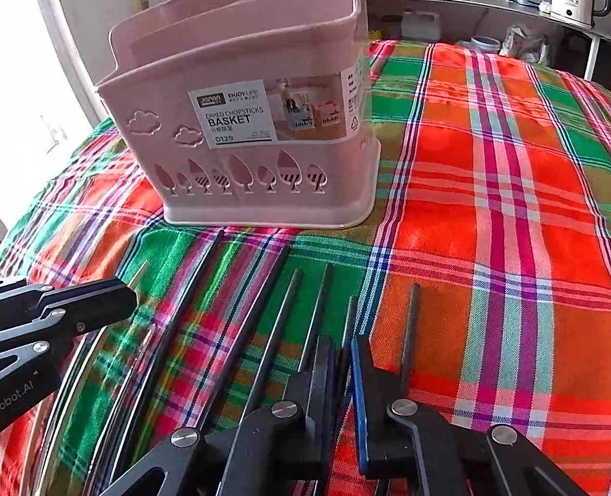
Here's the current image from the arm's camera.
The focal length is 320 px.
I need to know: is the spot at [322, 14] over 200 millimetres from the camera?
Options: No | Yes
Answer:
No
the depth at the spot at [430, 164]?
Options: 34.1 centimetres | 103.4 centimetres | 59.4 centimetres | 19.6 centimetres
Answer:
19.6 centimetres
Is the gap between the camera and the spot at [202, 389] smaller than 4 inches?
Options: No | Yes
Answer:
No
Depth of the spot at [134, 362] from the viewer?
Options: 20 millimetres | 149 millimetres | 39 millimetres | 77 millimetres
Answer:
149 millimetres
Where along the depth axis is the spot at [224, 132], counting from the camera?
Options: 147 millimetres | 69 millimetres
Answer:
147 millimetres
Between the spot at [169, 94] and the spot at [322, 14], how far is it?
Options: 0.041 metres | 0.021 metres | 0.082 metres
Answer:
0.082 metres
